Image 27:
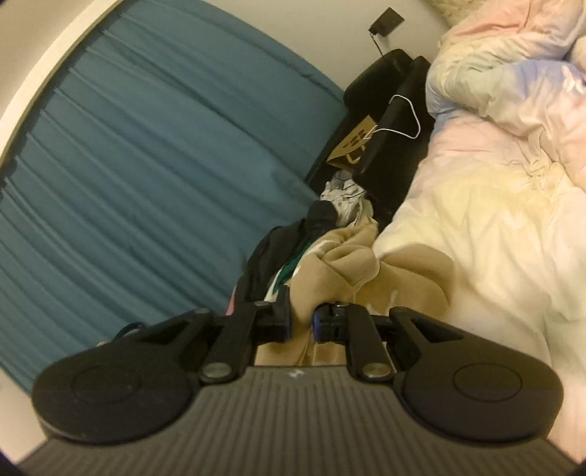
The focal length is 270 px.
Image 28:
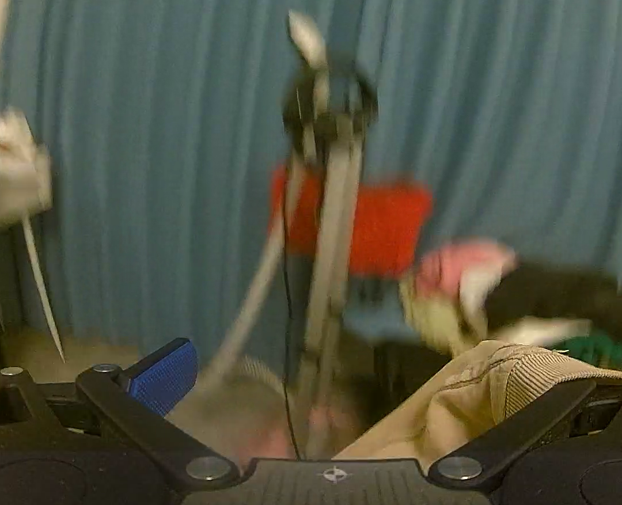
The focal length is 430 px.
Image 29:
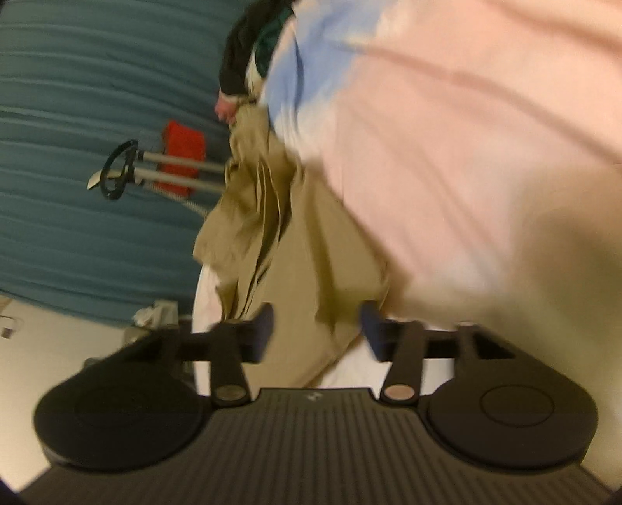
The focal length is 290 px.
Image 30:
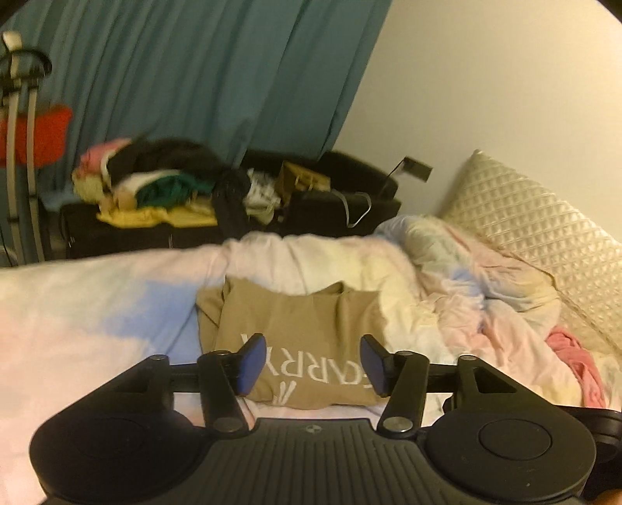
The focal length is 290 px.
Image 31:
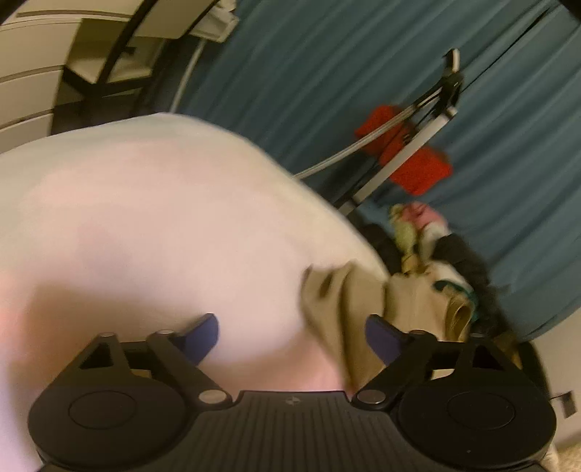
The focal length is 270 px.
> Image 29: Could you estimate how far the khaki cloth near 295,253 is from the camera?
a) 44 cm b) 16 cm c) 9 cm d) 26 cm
d
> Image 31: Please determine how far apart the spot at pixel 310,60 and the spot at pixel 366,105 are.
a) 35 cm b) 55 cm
a
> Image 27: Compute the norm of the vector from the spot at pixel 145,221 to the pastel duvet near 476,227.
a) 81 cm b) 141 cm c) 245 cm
b
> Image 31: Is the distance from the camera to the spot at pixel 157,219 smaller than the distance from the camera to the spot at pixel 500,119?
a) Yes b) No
a
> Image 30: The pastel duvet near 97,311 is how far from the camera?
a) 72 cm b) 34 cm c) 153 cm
b
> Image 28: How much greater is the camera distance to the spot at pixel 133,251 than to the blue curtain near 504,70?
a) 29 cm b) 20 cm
a
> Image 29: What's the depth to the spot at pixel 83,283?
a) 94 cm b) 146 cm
b
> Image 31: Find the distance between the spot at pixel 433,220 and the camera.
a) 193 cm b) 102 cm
b
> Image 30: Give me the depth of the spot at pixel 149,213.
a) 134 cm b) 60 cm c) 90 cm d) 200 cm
c
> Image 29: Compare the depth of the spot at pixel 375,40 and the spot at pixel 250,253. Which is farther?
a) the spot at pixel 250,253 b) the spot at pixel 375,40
a
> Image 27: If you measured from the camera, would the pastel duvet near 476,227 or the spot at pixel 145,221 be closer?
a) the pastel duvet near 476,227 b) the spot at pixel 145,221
a
